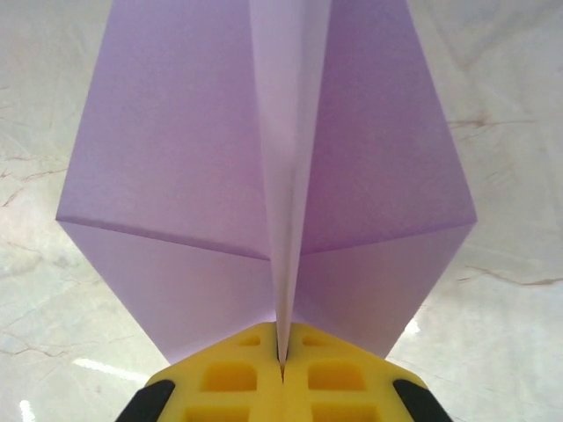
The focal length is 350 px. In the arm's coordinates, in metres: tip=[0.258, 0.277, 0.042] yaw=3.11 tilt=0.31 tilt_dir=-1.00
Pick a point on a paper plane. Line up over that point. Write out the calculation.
Paper plane: pixel (281, 176)
Going straight down, the gripper lands at: (291, 314)
Offset right in the picture ≈ -0.002 m
Offset up in the picture ≈ 0.043 m
Picture right, in the arm's axes = (cos(yaw), sin(yaw)) = (cos(3.11), sin(3.11)) = (-1.000, 0.032)
Picture up, in the arm's axes = (-sin(yaw), cos(yaw)) = (-0.032, -1.000)
Move = offset right * picture right + offset up * picture up = -0.002 * (-1.000, 0.032) + 0.043 * (-0.032, -1.000) = (0.001, -0.043) m
Goal = tip + move = (0.258, 0.277) + (0.001, -0.043) = (0.259, 0.234) m
Distance to move = sqrt(0.001^2 + (-0.043)^2) = 0.043 m
Lined up already (within 0.02 m)? 0.043 >= 0.02, so no
